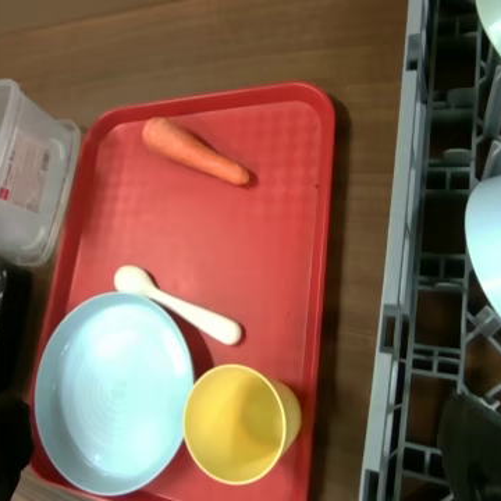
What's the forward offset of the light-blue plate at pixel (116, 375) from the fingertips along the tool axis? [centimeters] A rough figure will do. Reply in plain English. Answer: Something like 28 cm.
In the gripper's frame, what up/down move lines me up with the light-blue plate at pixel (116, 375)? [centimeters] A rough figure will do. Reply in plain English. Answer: It's 23 cm down in the gripper's frame.
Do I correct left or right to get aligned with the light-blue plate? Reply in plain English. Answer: That's left.
